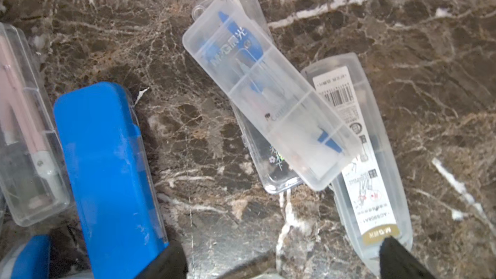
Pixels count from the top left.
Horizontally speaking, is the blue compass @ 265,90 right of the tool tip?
no
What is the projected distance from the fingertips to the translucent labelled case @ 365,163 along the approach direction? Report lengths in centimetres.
Roughly 6.6 cm ahead of the tips.
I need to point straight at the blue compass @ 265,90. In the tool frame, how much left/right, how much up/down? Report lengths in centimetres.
It's 1.0 cm left and 3.7 cm up in the gripper's frame.
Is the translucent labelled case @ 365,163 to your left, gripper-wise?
no
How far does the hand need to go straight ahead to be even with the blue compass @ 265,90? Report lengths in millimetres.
73 mm in the pointing direction.
